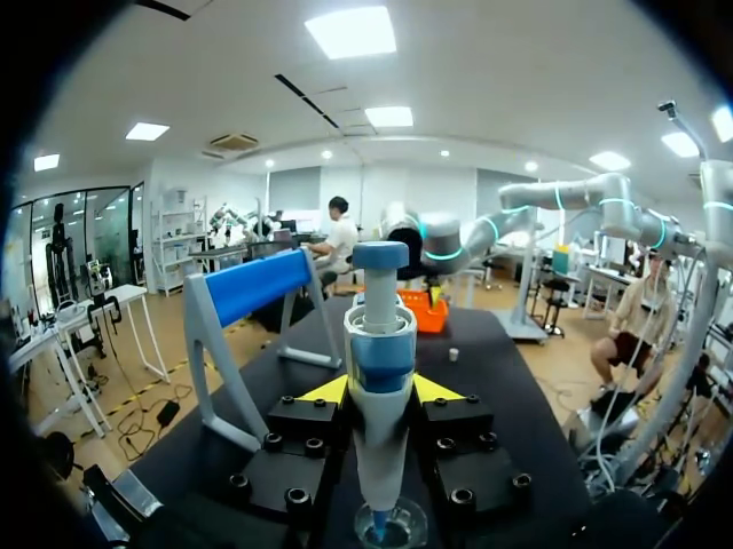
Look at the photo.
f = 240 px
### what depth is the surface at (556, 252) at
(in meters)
Approx. 2.277 m.

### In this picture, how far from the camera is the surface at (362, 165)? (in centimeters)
Approx. 526.3 cm.

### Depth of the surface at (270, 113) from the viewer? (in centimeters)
Approx. 239.2 cm.

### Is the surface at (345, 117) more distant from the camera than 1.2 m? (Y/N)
Y.

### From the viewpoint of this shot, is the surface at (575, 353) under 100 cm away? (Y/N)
N.

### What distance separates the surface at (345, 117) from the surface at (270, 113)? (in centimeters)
Approx. 104.9 cm.

